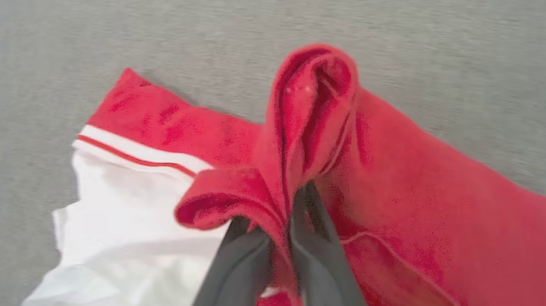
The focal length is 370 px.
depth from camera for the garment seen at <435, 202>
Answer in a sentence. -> From the lens, the garment seen at <435, 202> is about 162 millimeters away.
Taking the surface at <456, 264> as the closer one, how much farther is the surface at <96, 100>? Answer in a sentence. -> The surface at <96, 100> is more remote from the camera than the surface at <456, 264> by 122 millimeters.
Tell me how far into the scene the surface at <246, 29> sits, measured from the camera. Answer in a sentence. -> The distance between the lens and the surface at <246, 29> is 260 millimeters.
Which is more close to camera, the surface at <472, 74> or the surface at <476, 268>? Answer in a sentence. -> For the surface at <472, 74> versus the surface at <476, 268>, closer to the camera is the surface at <476, 268>.
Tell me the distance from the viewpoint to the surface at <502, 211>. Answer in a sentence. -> The surface at <502, 211> appears at a camera distance of 167 millimeters.
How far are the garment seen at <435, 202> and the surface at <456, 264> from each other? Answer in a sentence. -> Measured point to point, the garment seen at <435, 202> and the surface at <456, 264> are 27 millimeters apart.
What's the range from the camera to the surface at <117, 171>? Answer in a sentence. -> The estimated depth of the surface at <117, 171> from the camera is 213 millimeters.
